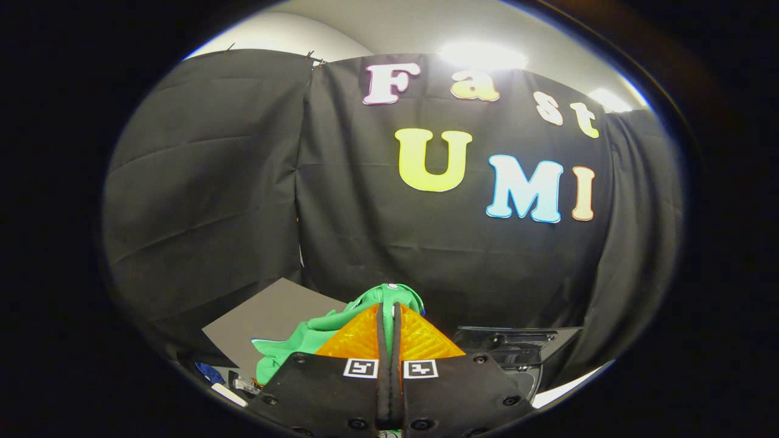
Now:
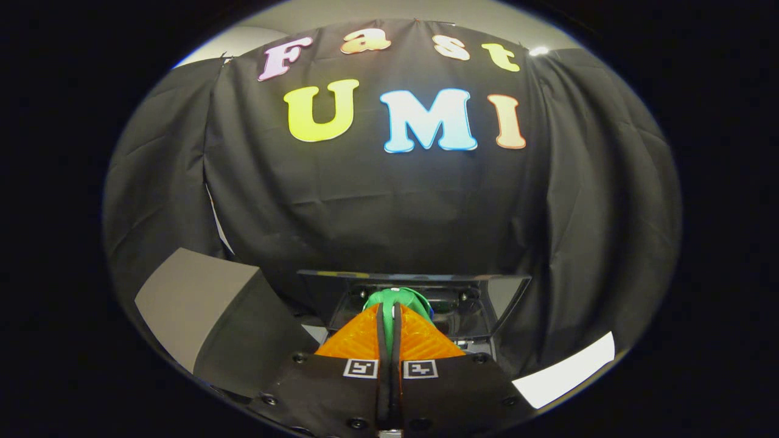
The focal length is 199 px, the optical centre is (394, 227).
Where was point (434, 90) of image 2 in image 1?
[535, 160]
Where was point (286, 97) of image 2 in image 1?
[397, 134]
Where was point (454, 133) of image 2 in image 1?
[545, 206]
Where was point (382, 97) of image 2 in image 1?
[491, 159]
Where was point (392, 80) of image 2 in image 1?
[499, 141]
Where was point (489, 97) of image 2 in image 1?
[574, 169]
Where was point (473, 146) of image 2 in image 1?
[557, 220]
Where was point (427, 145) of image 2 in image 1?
[522, 214]
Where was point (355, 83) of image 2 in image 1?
[469, 137]
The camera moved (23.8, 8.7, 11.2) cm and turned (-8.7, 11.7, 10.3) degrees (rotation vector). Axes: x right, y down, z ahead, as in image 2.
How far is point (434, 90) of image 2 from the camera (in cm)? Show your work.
In image 1: (535, 160)
Lens distortion: too large to triangulate
Depth by eye ~ 58.4 cm
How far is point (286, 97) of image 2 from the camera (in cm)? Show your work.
In image 1: (397, 134)
Lens distortion: too large to triangulate
Depth by eye ~ 58.2 cm
